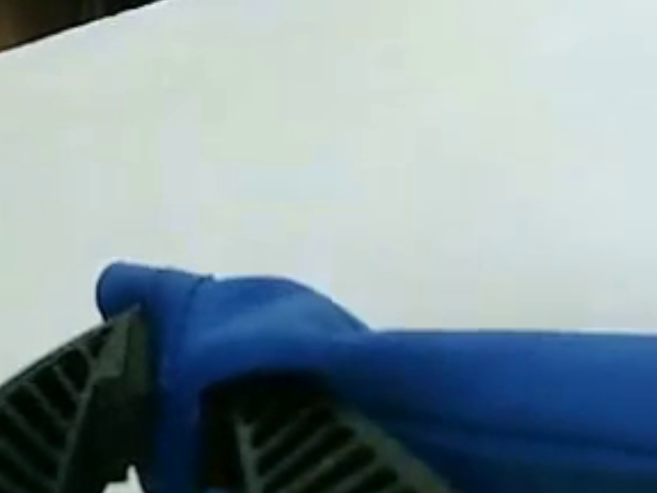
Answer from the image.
how much behind point x=294, y=429 is point x=610, y=81
[cm] Round it. Format: JSON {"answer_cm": 34}
how much behind point x=655, y=69 is point x=8, y=145
[cm] Round it. Format: JSON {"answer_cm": 7}
how much behind point x=99, y=370 is point x=278, y=173
[cm] Round it. Format: JSON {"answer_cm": 35}
